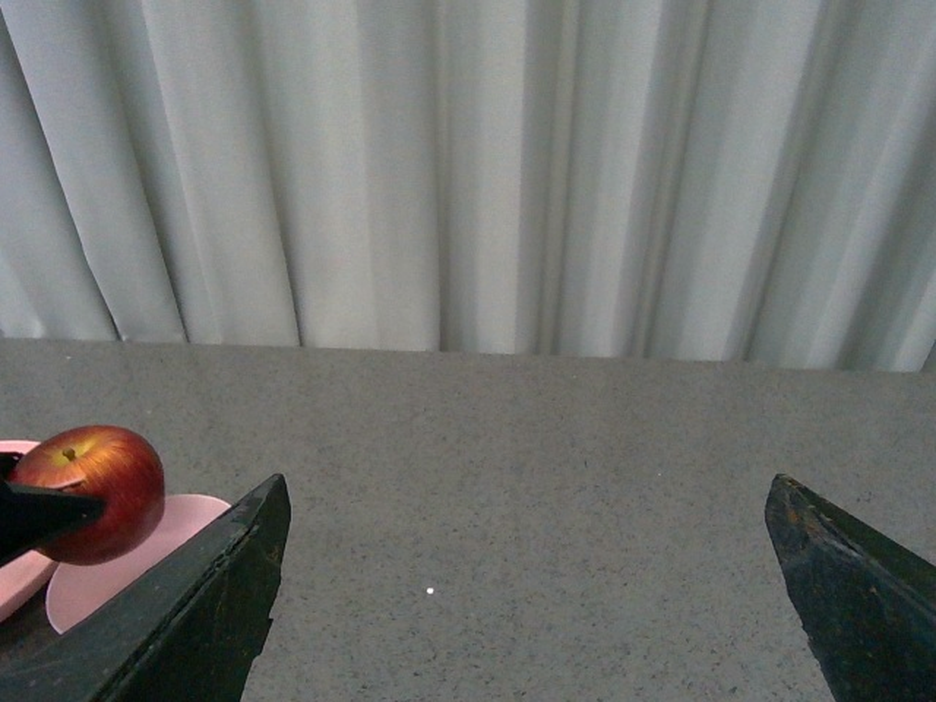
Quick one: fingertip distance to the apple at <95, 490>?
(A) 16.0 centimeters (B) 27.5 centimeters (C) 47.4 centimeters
B
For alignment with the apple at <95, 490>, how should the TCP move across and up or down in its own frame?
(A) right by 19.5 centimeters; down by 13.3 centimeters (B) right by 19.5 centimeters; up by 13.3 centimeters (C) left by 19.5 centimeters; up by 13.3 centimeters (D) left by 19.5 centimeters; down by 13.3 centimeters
D
